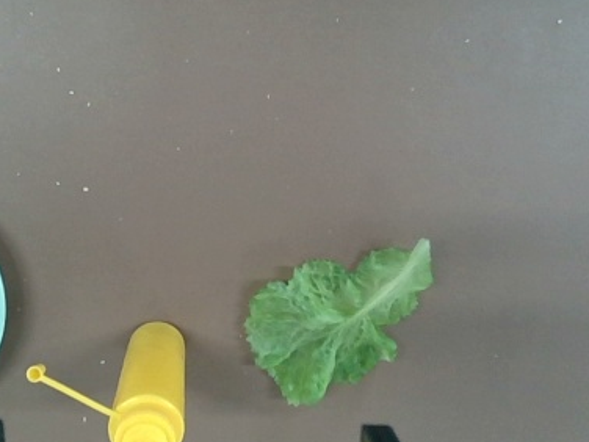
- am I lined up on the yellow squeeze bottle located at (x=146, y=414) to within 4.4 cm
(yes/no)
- No
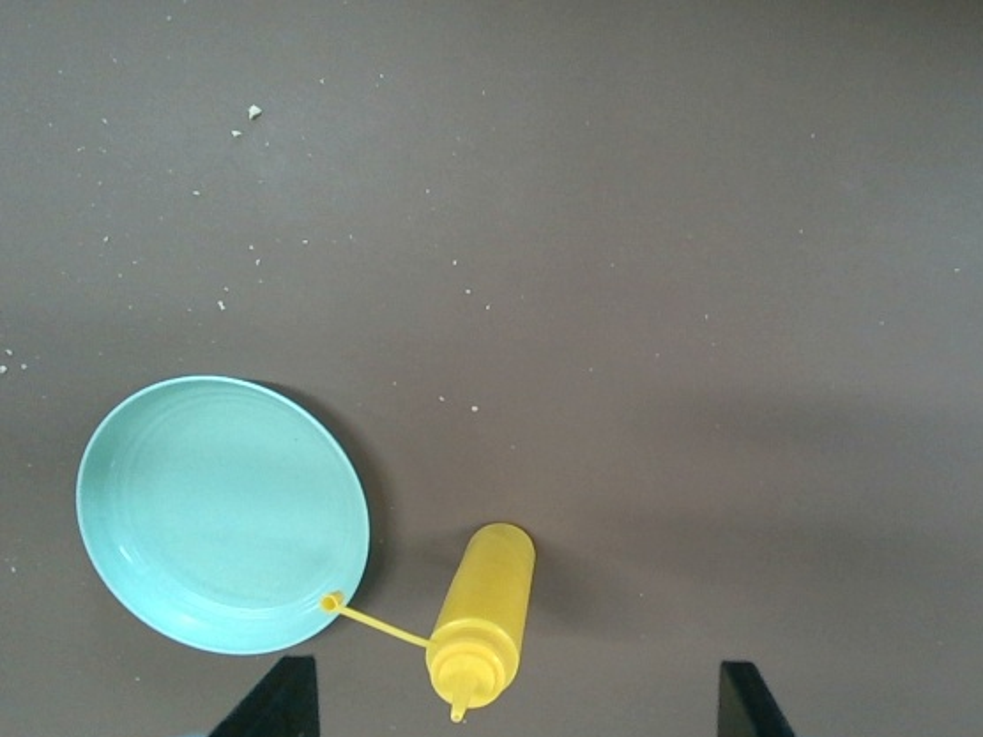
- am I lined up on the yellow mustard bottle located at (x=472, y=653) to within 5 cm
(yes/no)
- No
